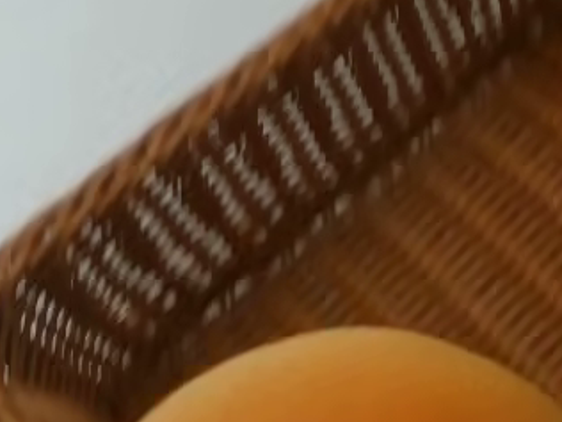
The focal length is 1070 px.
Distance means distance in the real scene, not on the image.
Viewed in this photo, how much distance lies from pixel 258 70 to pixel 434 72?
80 millimetres

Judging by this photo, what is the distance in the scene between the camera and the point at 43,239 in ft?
1.082

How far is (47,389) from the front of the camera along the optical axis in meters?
0.336

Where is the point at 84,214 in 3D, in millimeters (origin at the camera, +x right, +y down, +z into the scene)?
(-60, 1, 332)

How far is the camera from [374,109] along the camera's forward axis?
0.390 m

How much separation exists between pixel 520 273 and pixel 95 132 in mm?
175

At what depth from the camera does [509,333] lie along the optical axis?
36.7 cm

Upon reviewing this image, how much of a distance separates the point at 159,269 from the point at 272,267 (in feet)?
0.153

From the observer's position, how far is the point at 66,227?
1.088 ft

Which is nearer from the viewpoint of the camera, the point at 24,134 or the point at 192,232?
the point at 192,232

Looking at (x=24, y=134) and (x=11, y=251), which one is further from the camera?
(x=24, y=134)

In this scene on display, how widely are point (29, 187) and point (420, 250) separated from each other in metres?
0.154

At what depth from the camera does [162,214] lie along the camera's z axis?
35.2 cm

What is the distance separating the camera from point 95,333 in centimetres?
35.8

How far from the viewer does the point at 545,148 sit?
398 millimetres

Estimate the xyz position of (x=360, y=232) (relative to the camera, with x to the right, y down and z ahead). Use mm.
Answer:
(29, 8, 392)

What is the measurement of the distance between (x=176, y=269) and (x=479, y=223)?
0.362ft

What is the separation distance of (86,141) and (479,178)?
0.155 meters

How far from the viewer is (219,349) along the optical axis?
14.84 inches

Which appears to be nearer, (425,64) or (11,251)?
(11,251)

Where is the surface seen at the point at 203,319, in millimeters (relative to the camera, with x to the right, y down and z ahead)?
(-28, 39, 382)
